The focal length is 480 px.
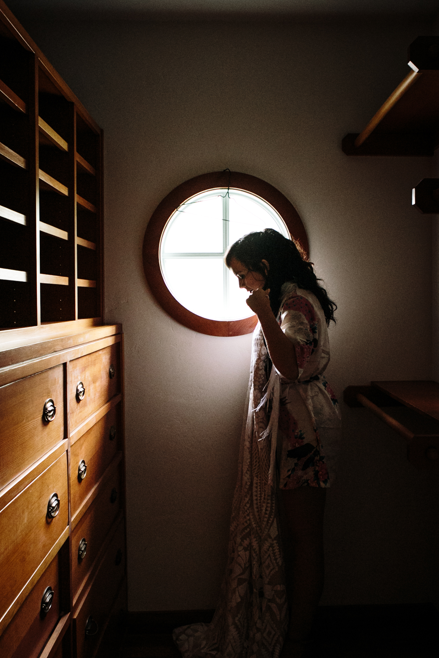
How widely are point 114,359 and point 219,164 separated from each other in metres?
0.95

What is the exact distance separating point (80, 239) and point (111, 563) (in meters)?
1.25

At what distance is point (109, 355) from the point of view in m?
1.84

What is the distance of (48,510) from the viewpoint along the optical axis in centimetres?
115

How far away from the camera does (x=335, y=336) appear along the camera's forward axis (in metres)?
2.12

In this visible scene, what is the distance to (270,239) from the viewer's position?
1757 mm

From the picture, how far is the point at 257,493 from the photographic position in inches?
71.9

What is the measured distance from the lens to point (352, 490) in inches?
83.5

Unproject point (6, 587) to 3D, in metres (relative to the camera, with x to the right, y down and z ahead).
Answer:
(-0.42, 0.51, 0.91)

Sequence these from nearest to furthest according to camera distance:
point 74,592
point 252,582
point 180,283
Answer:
point 74,592 < point 252,582 < point 180,283

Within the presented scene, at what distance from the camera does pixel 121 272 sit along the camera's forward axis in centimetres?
207

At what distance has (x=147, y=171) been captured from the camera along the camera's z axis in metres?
2.06

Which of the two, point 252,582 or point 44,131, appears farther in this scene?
point 252,582

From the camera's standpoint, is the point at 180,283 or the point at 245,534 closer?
the point at 245,534

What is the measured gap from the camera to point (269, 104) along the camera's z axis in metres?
2.08

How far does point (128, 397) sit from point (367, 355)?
1074mm

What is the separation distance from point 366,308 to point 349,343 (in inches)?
6.7

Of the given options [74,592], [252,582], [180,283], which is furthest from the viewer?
[180,283]

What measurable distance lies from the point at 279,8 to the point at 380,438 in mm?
1849

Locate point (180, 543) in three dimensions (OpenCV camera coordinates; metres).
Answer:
(-0.17, 0.96, 2.09)

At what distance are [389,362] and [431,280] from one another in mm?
402

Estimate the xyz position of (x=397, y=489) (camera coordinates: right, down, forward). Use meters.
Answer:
(0.80, 0.72, 2.13)

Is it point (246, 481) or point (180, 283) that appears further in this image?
point (180, 283)
